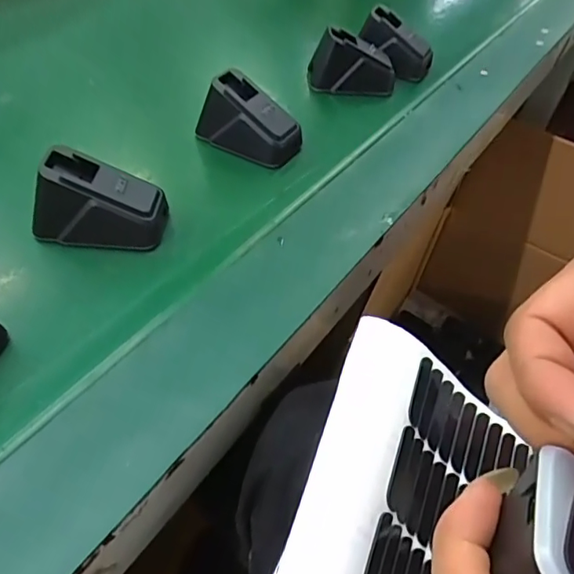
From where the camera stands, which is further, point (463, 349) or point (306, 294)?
point (463, 349)

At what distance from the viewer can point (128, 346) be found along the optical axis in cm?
25.5

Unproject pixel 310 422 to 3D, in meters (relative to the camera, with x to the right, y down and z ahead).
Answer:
(0.012, 0.068, 0.266)

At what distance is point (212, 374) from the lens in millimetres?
248

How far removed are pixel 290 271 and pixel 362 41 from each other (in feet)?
0.81

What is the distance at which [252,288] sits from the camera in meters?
0.28

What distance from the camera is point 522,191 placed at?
763 millimetres

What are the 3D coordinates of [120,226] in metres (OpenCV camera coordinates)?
(-0.091, -0.033, 0.288)

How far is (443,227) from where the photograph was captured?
831 millimetres

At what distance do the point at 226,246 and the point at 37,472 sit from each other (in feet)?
0.49

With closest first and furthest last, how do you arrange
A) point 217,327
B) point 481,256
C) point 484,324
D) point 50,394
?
point 50,394 < point 217,327 < point 481,256 < point 484,324

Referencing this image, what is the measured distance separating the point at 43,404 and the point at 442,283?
2.623 ft

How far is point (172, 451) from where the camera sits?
8.62 inches

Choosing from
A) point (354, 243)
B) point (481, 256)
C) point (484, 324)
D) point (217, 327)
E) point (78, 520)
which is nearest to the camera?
point (78, 520)

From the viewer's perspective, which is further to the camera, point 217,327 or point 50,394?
point 217,327

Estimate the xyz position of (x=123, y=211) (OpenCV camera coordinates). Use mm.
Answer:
(-88, -41, 285)

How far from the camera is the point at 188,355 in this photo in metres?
0.25

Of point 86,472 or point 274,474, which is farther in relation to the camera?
point 274,474

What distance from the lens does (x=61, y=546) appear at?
18.9 cm

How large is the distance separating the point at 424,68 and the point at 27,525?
445 mm

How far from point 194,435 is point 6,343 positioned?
0.332ft

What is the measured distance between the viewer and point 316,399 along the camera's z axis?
0.28m

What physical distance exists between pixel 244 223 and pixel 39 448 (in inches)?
6.52
